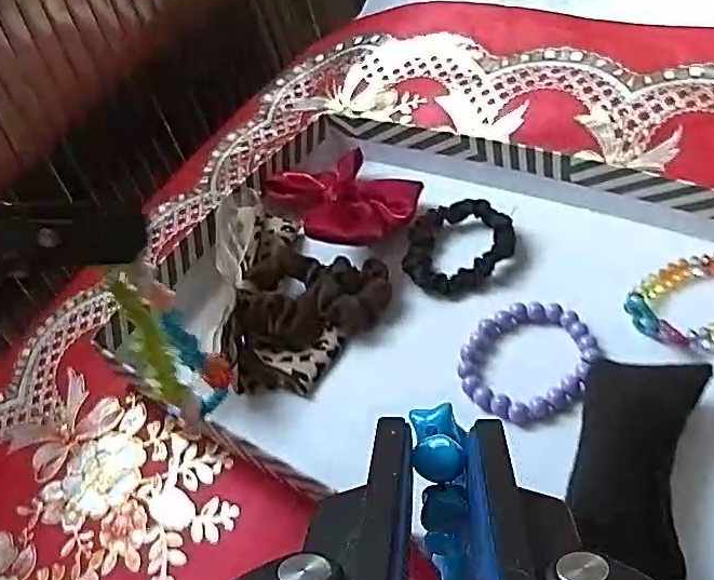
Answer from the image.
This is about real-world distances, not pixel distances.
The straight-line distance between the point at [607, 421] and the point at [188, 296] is 0.25 m.
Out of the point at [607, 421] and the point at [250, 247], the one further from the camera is the point at [250, 247].
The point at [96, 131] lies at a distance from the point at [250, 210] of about 0.28 m.
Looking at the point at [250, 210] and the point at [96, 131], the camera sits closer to the point at [250, 210].
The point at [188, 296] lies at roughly 0.40 m from the camera.
